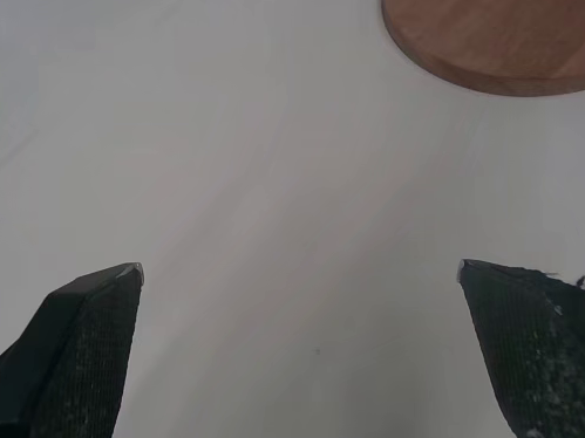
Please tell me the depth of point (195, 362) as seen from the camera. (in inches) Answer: about 6.3 inches
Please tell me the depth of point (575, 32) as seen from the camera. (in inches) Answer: about 8.5 inches
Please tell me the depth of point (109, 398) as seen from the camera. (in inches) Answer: about 3.1 inches
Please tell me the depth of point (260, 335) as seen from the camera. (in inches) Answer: about 6.7 inches
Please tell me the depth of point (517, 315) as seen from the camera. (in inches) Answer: about 3.2 inches
